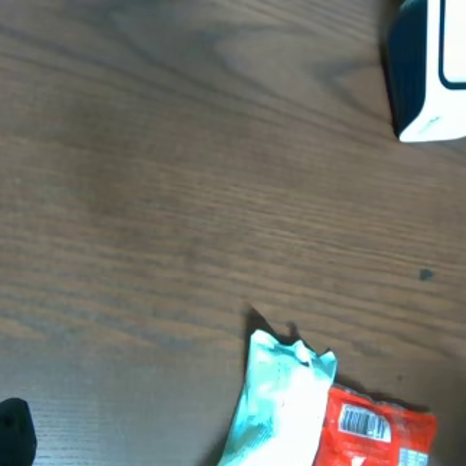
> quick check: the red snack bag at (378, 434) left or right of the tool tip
I'm going with right.
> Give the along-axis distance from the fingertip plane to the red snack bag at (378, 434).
0.197 m from the fingertips.
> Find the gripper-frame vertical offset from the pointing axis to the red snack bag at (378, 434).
Shift 0.211 m down.
